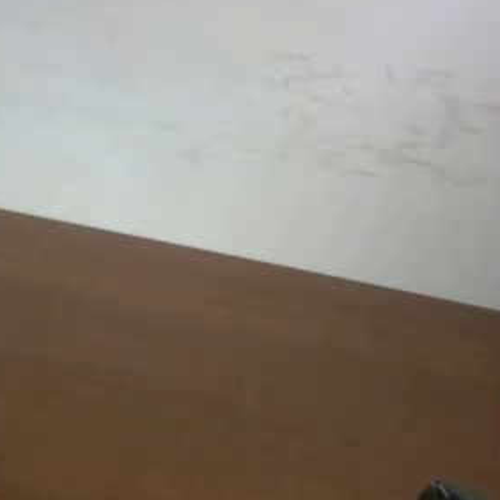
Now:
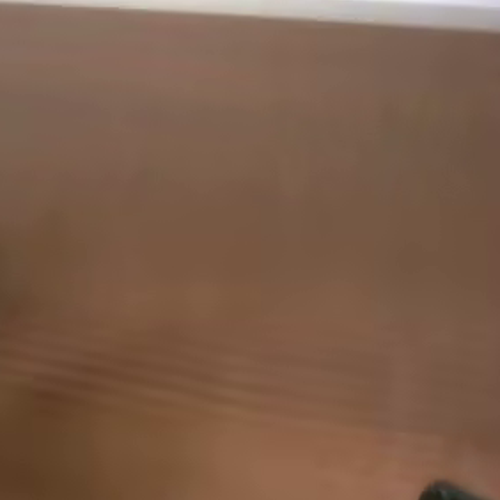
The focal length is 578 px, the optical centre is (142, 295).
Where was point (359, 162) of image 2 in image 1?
[310, 385]
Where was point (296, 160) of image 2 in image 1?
[254, 377]
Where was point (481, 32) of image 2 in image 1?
[407, 295]
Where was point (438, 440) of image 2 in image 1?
out of view
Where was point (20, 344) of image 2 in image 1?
out of view
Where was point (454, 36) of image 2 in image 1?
[385, 295]
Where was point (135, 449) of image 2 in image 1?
out of view
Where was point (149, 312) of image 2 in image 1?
out of view
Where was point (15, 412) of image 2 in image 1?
out of view
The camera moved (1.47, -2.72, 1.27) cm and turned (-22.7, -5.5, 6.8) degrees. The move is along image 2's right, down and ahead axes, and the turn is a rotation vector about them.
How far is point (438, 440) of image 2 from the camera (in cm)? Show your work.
Same point in image 1: out of view, so can't triangulate
Estimated depth ≈ 27.0 cm
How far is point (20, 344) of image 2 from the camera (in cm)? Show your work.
Same point in image 1: out of view, so can't triangulate
Estimated depth ≈ 31.4 cm
